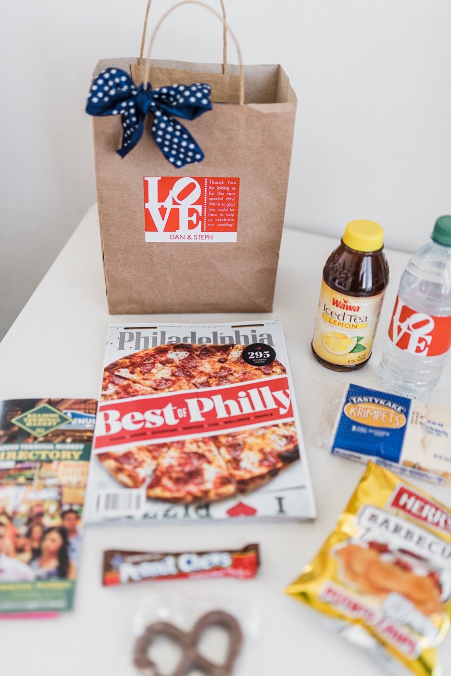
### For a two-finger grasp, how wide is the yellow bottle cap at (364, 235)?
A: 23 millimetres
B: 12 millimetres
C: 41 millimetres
C

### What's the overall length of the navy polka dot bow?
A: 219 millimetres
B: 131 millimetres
B

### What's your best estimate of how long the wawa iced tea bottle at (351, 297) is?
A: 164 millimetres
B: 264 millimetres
A

